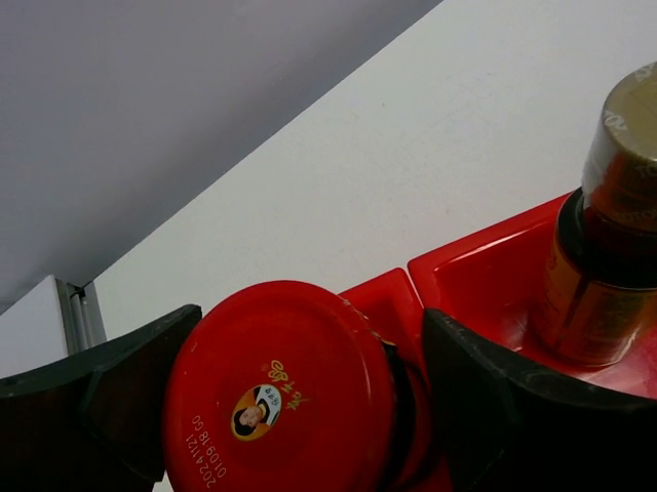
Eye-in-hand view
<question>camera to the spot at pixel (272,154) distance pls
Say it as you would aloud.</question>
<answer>thirty-two centimetres</answer>
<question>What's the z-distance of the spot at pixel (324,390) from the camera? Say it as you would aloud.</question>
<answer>eight centimetres</answer>
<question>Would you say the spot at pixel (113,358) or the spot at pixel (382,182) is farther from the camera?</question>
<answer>the spot at pixel (382,182)</answer>
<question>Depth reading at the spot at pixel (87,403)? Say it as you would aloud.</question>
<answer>seven centimetres</answer>
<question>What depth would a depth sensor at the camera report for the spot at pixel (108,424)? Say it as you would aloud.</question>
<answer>seven centimetres</answer>
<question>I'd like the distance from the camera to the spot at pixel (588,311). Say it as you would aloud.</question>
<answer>thirteen centimetres</answer>
